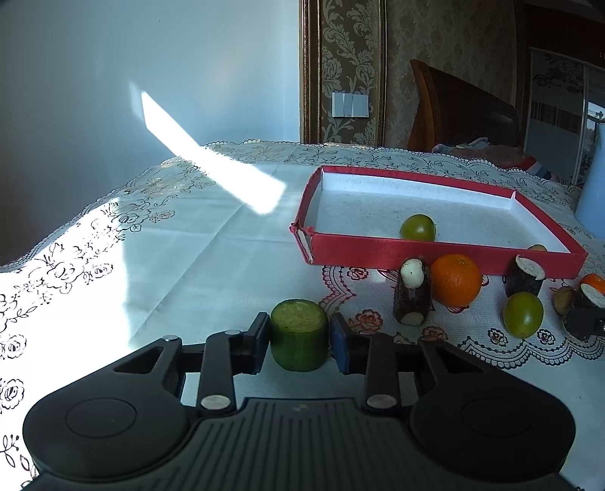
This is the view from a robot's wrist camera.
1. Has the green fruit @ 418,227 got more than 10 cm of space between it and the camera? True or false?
true
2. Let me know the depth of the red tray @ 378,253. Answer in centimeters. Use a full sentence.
The red tray @ 378,253 has a depth from the camera of 21.2 cm.
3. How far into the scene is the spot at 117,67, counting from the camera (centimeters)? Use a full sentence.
The spot at 117,67 lies at roughly 53.4 cm from the camera.
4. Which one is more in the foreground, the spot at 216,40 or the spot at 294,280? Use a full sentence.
For the spot at 216,40 versus the spot at 294,280, closer to the camera is the spot at 294,280.
